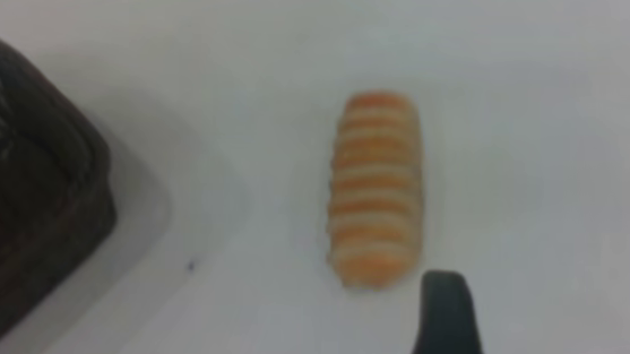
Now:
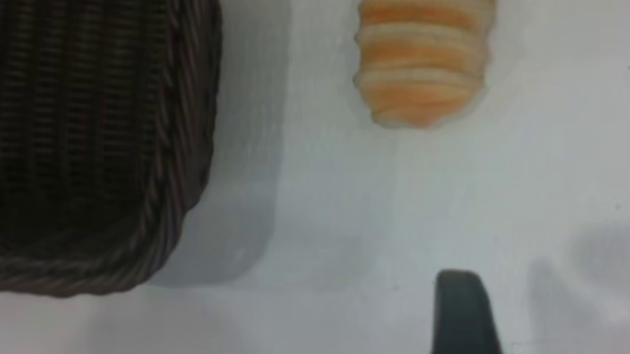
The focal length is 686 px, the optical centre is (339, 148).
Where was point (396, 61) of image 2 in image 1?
[358, 239]
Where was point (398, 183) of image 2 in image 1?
[366, 336]
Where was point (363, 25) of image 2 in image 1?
[331, 219]
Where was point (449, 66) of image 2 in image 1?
[395, 239]
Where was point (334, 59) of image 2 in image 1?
[311, 248]
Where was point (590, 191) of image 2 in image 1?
[508, 328]
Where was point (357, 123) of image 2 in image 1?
[332, 293]
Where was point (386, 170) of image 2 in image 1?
[356, 327]
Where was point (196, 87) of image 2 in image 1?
moved
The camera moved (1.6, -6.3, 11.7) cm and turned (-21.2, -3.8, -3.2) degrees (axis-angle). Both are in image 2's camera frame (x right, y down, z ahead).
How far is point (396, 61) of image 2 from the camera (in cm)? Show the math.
In image 1: (358, 239)
Lens distortion: small
Corrected for the turn = (358, 239) rotated by (21.2, 3.8, 3.2) degrees = (407, -16)
Disparity in y = -16 - 61 = -77 px
Pixels from centre = -16 - 148 = -164 px
Depth = (focal length * move down - pixels from centre * move ahead) / disparity = (686 * (-6.3) - (-164) * 11.7) / (-77) = (-4321.8 - (-1918.8)) / (-77) = -2403 / (-77) = 31.2 cm
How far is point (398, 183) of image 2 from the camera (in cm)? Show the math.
In image 1: (366, 336)
Lens distortion: small
Corrected for the turn = (366, 336) rotated by (21.2, 3.8, 3.2) degrees = (407, 80)
Disparity in y = 80 - 183 = -103 px
Pixels from centre = 80 - 148 = -68 px
Depth = (focal length * move down - pixels from centre * move ahead) / disparity = (686 * (-6.3) - (-68) * 11.7) / (-103) = (-4321.8 - (-795.6)) / (-103) = -3526.2 / (-103) = 34.2 cm
